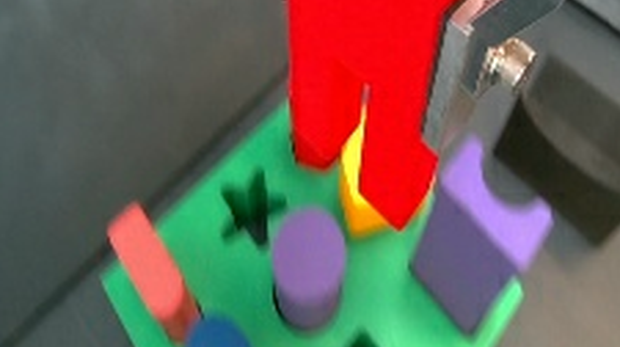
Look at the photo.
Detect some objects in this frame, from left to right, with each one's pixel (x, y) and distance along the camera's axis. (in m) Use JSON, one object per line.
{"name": "purple block", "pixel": [310, 251], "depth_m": 0.287}
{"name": "yellow block", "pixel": [362, 218], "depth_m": 0.319}
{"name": "purple block", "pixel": [472, 243], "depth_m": 0.259}

